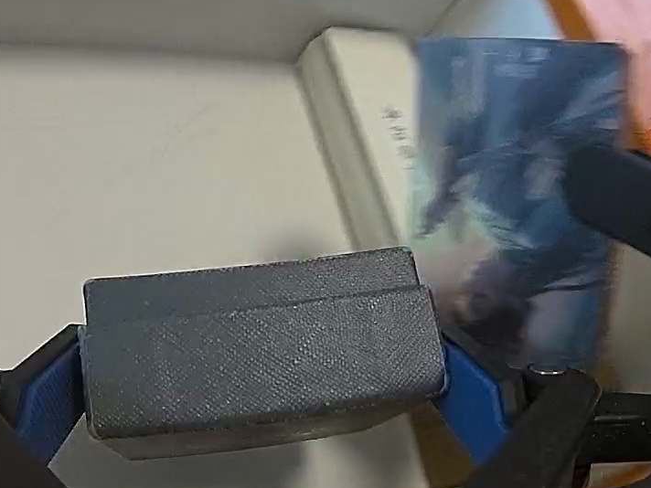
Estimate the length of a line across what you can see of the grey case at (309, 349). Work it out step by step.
True size ≈ 6.7 cm
Edges: (81, 374), (440, 336)
Apparent size = √((440 − 81)² + (374 − 336)²) = 361 px
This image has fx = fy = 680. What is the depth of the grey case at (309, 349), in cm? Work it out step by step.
Distance = focal length × true size ÷ apparent size = 680 × 6.7 ÷ 361 = 12.6 cm
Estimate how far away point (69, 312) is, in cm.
23.0
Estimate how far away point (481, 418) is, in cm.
10.4
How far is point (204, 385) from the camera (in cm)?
11.8
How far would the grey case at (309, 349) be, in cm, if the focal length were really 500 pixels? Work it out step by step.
Distance = focal length × true size ÷ apparent size = 500 × 6.7 ÷ 361 = 9.3 cm
